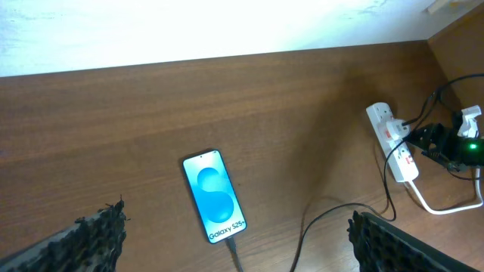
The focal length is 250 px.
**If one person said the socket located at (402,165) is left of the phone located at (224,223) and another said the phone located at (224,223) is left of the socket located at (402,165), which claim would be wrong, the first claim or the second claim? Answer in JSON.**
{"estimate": "the first claim"}

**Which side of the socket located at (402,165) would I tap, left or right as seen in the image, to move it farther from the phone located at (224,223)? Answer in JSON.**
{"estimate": "left"}

